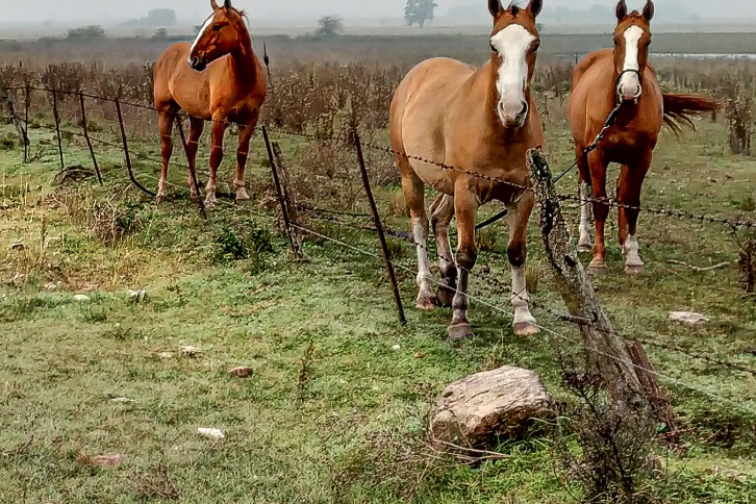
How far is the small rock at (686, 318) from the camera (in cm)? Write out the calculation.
Edge pixels: (667, 316), (708, 319)
Physical span ≈ 29.6 cm
Span in the image = √((708 - 667)² + (319 - 316)²) = 41 px
Focal length ≈ 980 px
Depth = focal length × physical span / span in the image = 980 × 29.6 / 41 = 707.5 cm
